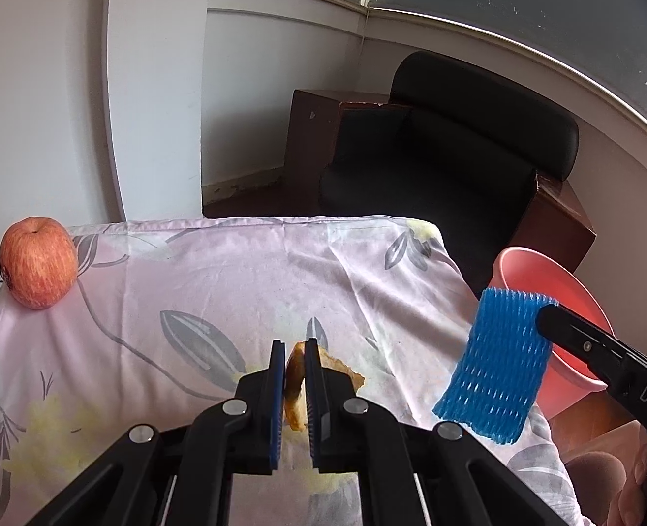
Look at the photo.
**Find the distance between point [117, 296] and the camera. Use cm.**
22.0 cm

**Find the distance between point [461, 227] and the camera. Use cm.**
75.2 cm

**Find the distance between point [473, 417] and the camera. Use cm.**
14.8 cm

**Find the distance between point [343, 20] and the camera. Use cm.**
112.0 cm

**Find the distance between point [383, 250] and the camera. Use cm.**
33.6 cm

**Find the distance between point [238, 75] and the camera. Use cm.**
99.6 cm

